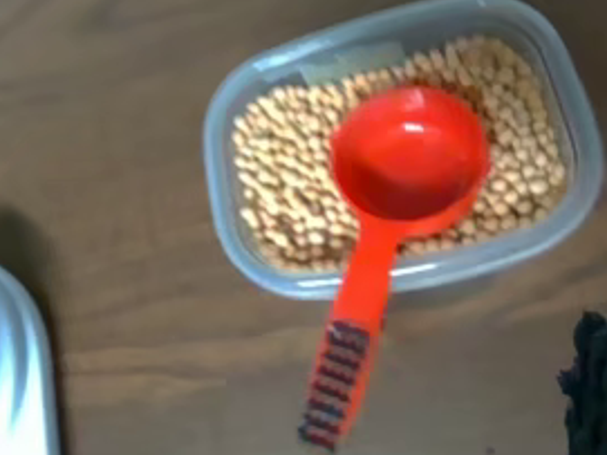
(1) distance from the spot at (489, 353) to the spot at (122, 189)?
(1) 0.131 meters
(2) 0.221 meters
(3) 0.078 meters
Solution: 2
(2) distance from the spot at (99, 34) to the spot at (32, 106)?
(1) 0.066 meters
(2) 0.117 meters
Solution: 1
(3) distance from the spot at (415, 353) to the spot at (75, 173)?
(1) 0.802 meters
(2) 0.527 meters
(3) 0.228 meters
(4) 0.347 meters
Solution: 3
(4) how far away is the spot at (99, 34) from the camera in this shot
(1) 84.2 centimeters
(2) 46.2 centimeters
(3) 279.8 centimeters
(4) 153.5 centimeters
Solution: 2
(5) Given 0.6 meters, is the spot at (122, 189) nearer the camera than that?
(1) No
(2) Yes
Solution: 2
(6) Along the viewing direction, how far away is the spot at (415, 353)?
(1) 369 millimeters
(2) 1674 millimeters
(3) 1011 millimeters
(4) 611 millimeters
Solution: 1
